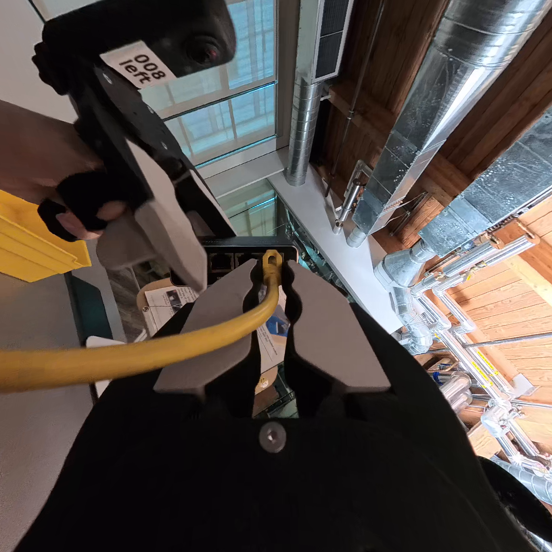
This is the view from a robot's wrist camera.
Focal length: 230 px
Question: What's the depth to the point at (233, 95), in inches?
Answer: Approx. 112.8 inches

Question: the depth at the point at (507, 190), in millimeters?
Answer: Approx. 1453 millimeters

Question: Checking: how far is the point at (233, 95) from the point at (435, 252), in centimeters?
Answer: Approx. 292.5 centimeters

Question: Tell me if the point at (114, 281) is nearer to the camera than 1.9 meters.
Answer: No

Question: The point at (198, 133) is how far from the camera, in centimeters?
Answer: Approx. 304.0 centimeters

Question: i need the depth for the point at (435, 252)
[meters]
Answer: Approx. 2.119 meters

